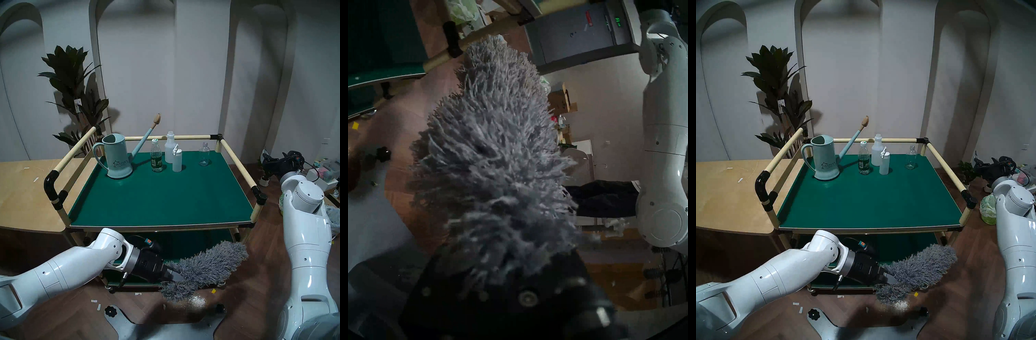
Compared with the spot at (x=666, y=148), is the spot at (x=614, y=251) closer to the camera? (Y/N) N
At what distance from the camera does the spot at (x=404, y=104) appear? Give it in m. 0.79
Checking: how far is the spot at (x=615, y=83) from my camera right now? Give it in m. 3.01
